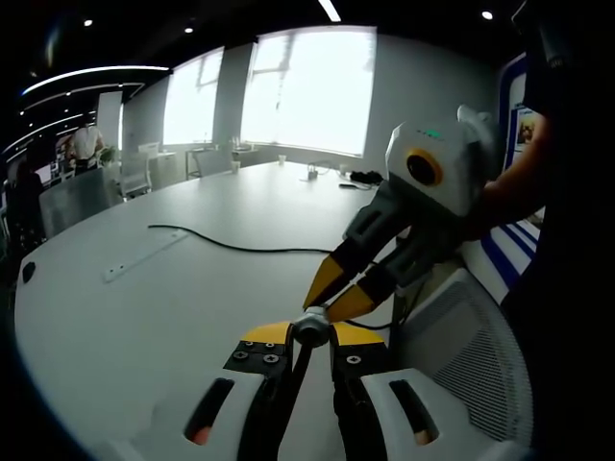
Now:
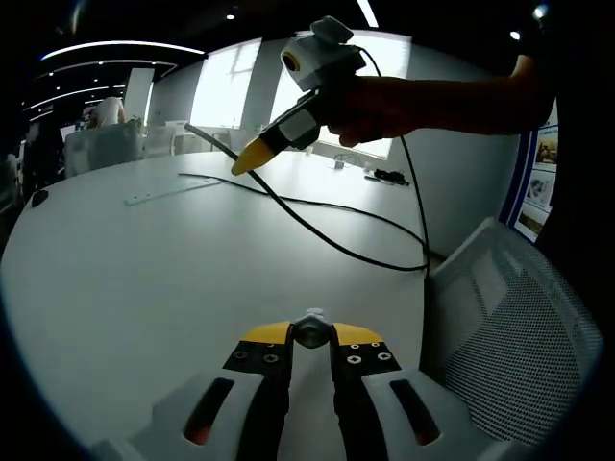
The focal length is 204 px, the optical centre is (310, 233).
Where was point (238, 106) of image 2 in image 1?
[208, 119]
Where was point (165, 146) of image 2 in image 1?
[140, 172]
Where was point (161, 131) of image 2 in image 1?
[135, 157]
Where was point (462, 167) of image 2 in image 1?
hidden
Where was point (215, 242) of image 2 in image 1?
[189, 326]
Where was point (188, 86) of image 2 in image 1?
[158, 105]
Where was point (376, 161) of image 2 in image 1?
[351, 161]
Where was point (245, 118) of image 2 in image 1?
[216, 131]
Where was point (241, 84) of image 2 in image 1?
[208, 96]
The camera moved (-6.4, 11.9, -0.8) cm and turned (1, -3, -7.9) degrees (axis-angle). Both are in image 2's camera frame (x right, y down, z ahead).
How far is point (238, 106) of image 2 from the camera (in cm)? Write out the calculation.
In image 1: (208, 119)
Lens distortion: too large to triangulate
Depth ≈ 310.8 cm
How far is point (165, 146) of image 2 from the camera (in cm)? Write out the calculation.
In image 1: (140, 172)
Lens distortion: too large to triangulate
Depth ≈ 233.2 cm
